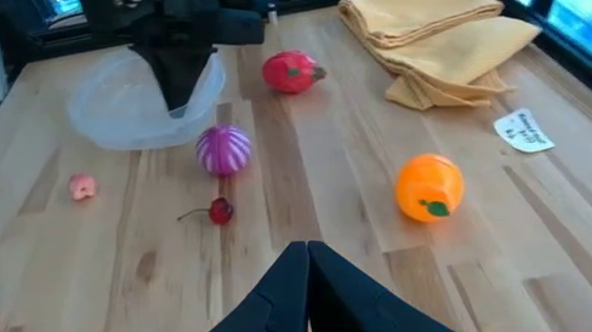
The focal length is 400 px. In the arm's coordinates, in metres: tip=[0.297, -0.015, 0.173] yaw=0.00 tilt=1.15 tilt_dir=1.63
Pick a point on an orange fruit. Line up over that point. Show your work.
Orange fruit: pixel (428, 184)
Where the gripper would land: below the picture
Offset right in the picture ≈ 0.094 m
Offset up in the picture ≈ 0.162 m
Picture right, in the arm's axes = (cos(yaw), sin(yaw)) = (cos(0.00), sin(0.00)) = (1.000, 0.000)
Picture up, in the arm's axes = (-sin(yaw), cos(yaw)) = (0.000, 1.000)
Move = offset right * picture right + offset up * picture up = 0.094 * (1.000, 0.000) + 0.162 * (0.000, 1.000) = (0.094, 0.162) m
Goal = tip + move = (0.297, -0.015) + (0.094, 0.162) = (0.391, 0.147) m
Length of the move = sqrt(0.094^2 + 0.162^2) = 0.187 m
Lined up before the move (within 0.02 m)? 0.187 >= 0.02, so no
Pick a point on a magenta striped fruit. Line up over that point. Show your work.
Magenta striped fruit: pixel (223, 147)
Where the gripper would land: below the picture
Offset right in the picture ≈ -0.079 m
Offset up in the picture ≈ 0.240 m
Picture right, in the arm's axes = (cos(yaw), sin(yaw)) = (cos(0.00), sin(0.00)) = (1.000, 0.000)
Picture up, in the arm's axes = (-sin(yaw), cos(yaw)) = (0.000, 1.000)
Move = offset right * picture right + offset up * picture up = -0.079 * (1.000, 0.000) + 0.240 * (0.000, 1.000) = (-0.079, 0.240) m
Goal = tip + move = (0.297, -0.015) + (-0.079, 0.240) = (0.218, 0.225) m
Length of the move = sqrt((-0.079)^2 + 0.240^2) = 0.253 m
Lined up before the move (within 0.02 m)? 0.253 >= 0.02, so no
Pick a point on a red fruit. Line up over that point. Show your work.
Red fruit: pixel (294, 72)
Where the gripper would land: below the picture
Offset right in the picture ≈ -0.006 m
Offset up in the picture ≈ 0.366 m
Picture right, in the arm's axes = (cos(yaw), sin(yaw)) = (cos(0.00), sin(0.00)) = (1.000, 0.000)
Picture up, in the arm's axes = (-sin(yaw), cos(yaw)) = (0.000, 1.000)
Move = offset right * picture right + offset up * picture up = -0.006 * (1.000, 0.000) + 0.366 * (0.000, 1.000) = (-0.006, 0.366) m
Goal = tip + move = (0.297, -0.015) + (-0.006, 0.366) = (0.291, 0.351) m
Length of the move = sqrt((-0.006)^2 + 0.366^2) = 0.366 m
Lined up before the move (within 0.02 m)? 0.366 >= 0.02, so no
